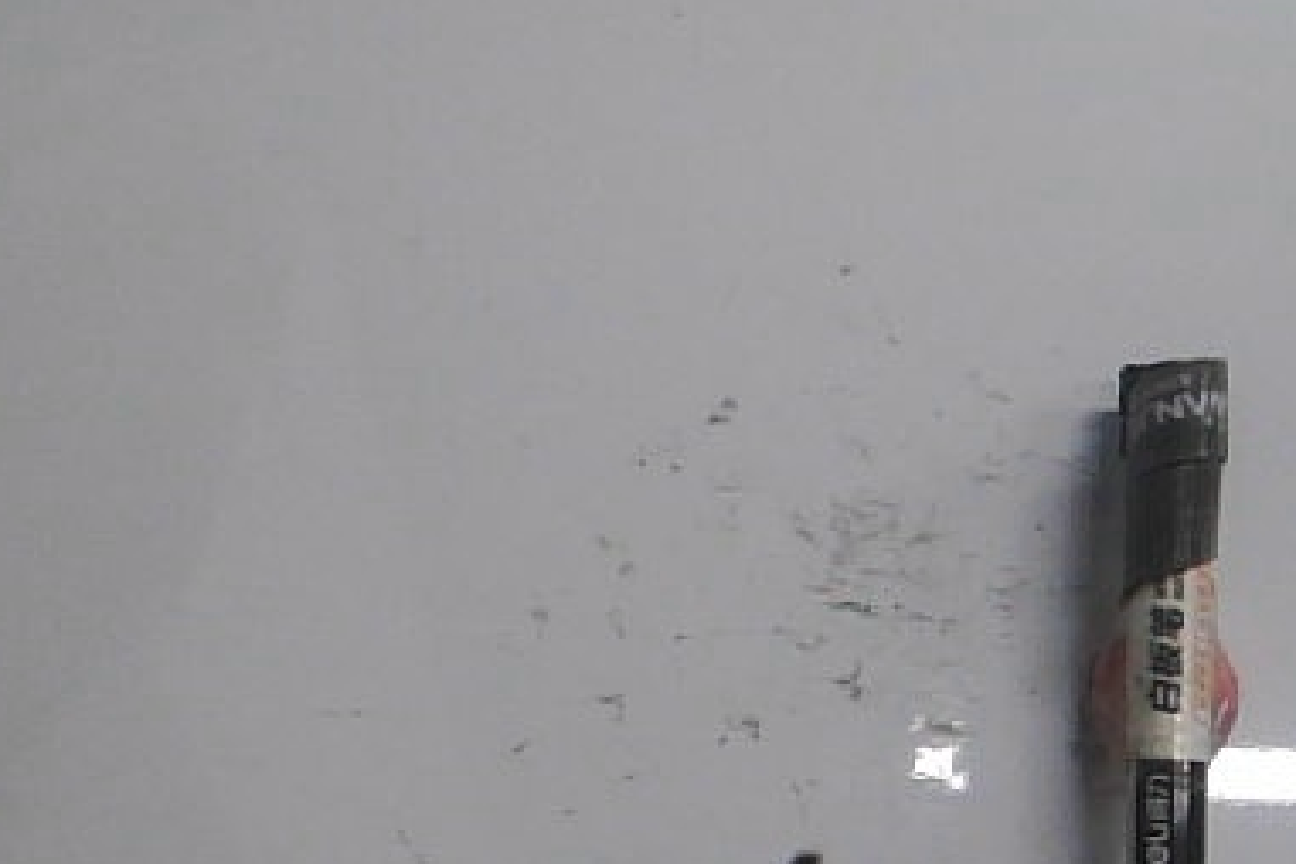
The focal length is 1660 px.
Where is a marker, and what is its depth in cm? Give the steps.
Pixel: (1171, 406)
Opposite edges: (1127, 714), (1212, 714)
Size in pixels = 1212 − 1127 = 85 px
Actual size ≈ 1.6 cm
Distance from the camera = focal length × actual size / size in pixels = 1660 × 1.6 / 85 = 31.2 cm
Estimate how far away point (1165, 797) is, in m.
0.32
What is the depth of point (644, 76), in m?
0.37
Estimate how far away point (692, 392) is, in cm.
36.1
